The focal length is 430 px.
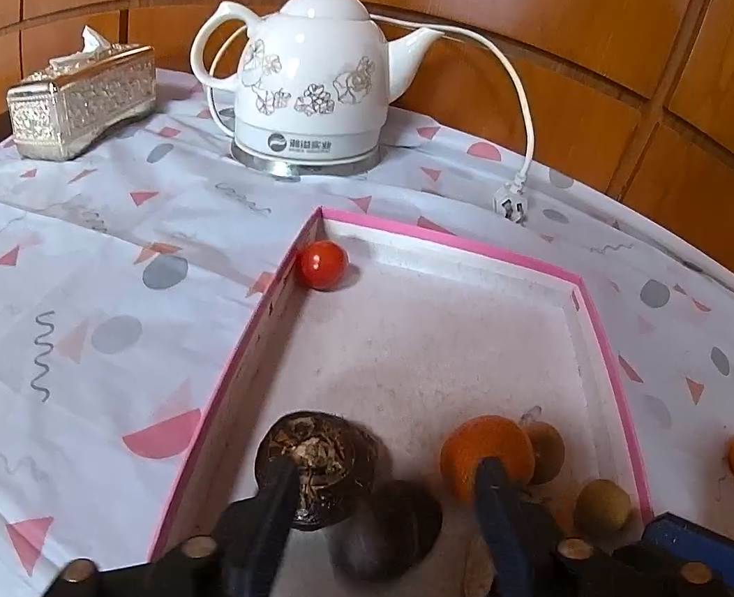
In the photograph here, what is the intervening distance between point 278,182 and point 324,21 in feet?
0.498

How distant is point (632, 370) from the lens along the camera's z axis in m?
0.263

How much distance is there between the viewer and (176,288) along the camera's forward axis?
241 mm

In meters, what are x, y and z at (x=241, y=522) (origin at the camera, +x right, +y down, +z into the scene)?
(-0.029, 0.049, 0.083)

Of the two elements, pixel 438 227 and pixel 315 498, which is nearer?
pixel 315 498

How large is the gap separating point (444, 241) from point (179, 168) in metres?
0.249

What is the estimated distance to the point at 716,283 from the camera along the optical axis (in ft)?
1.364

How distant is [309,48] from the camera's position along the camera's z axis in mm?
315

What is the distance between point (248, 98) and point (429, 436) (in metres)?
0.322

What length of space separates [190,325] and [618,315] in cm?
31.2

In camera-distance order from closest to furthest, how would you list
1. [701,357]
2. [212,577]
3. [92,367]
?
[212,577], [92,367], [701,357]

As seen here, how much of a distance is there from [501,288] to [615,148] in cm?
30.1

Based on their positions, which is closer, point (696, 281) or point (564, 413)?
point (564, 413)

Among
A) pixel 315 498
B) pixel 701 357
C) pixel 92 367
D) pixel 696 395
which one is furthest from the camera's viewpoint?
pixel 701 357

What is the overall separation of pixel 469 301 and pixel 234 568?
231 mm

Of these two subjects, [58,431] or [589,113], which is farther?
[589,113]

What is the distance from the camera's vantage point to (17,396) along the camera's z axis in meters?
0.163

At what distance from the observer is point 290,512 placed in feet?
0.311

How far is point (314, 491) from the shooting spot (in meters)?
0.138

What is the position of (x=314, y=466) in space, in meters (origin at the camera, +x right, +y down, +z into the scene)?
(-0.019, 0.058, 0.141)

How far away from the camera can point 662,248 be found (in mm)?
432

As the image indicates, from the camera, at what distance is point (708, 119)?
1.151ft

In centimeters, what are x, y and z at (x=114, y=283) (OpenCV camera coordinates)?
(-15.9, -1.3, 23.8)
